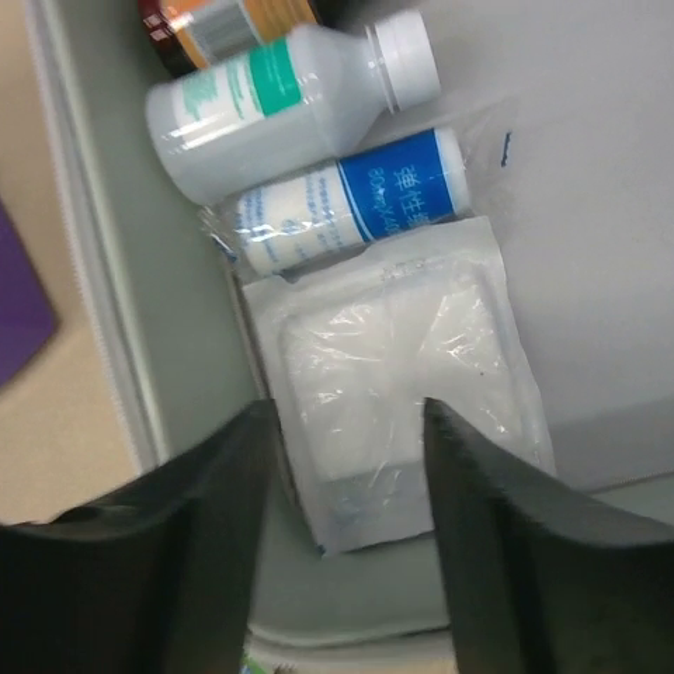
> From this photo, how wide is the green label at column 278, row 91?
15 mm
> Sanity check: how long is the green label at column 278, row 91 really?
23 mm
> the depth at the green label at column 278, row 91?
181 mm
